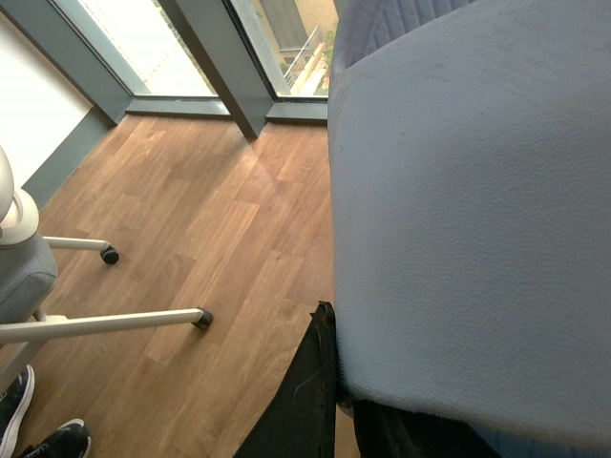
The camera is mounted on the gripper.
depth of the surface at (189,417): 32 inches
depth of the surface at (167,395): 34 inches
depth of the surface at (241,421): 30 inches
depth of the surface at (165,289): 41 inches
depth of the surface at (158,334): 38 inches
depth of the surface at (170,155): 55 inches
